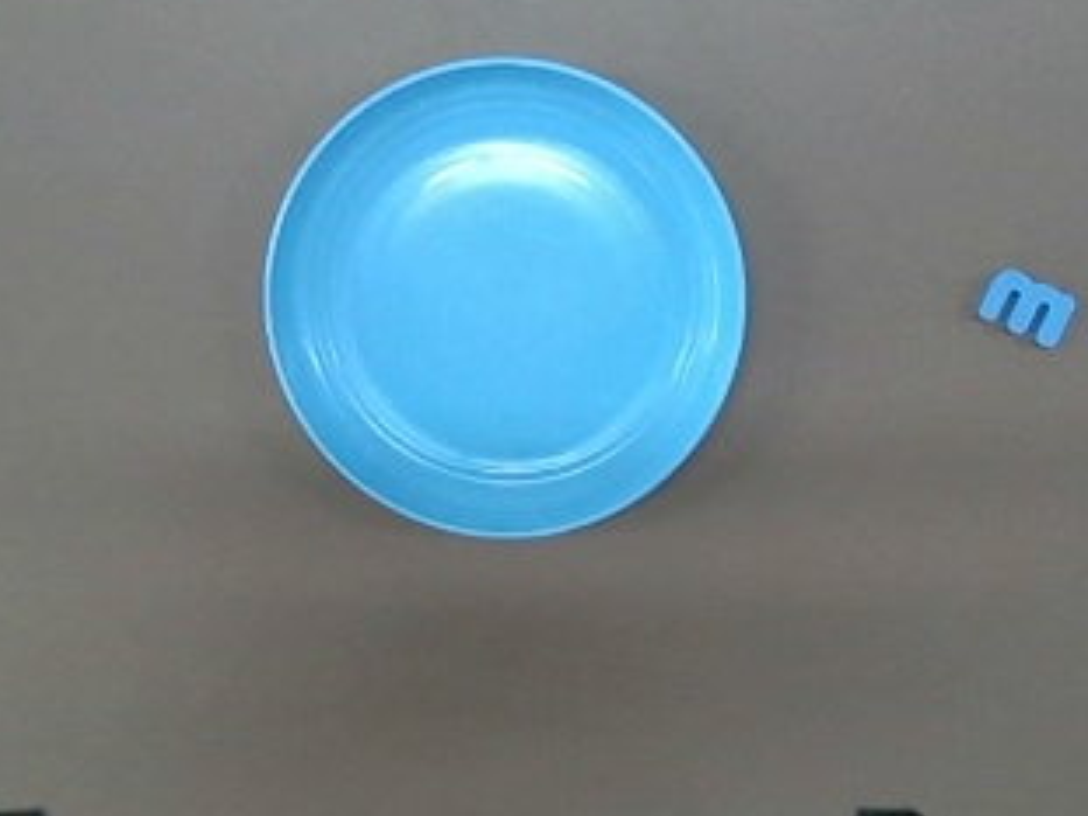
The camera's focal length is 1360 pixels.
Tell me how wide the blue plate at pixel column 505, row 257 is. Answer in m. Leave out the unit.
0.195
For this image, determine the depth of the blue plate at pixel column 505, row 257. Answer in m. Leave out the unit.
0.571
